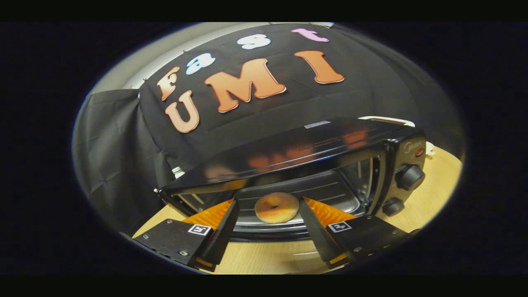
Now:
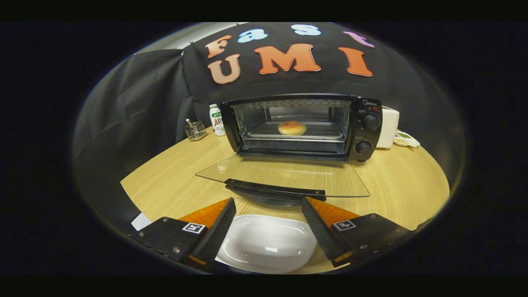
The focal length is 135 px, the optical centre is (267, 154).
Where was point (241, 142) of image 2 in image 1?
hidden
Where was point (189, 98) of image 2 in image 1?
[159, 154]
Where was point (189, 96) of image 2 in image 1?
[159, 151]
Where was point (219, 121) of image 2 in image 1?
hidden
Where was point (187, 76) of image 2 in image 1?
[151, 128]
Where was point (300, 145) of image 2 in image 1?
[295, 225]
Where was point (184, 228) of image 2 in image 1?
on the gripper
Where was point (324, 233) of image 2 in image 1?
on the gripper
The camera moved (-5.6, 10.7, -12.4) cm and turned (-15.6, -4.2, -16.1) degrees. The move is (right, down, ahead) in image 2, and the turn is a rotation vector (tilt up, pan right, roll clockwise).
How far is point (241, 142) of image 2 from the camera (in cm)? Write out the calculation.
In image 1: hidden, so can't triangulate
Depth ≈ 39.0 cm
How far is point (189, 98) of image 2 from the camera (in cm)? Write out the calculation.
In image 1: (159, 154)
Lens distortion: too large to triangulate
Depth ≈ 101.1 cm
